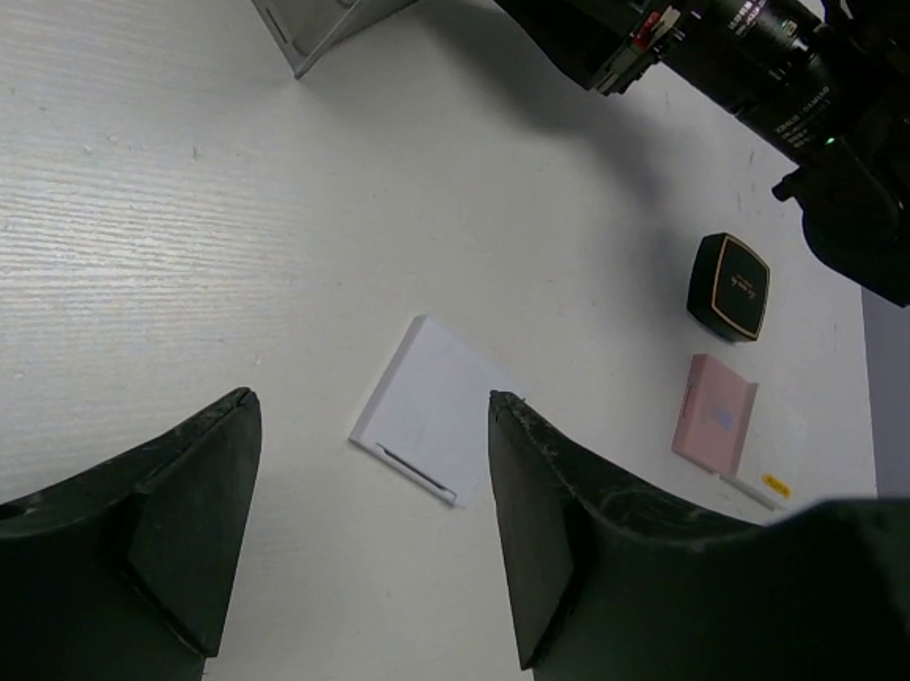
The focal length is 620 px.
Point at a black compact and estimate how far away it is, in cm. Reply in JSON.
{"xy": [729, 282], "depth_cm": 44.2}
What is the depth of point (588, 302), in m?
0.396
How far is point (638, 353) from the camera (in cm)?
41.7
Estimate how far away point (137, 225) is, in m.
0.265
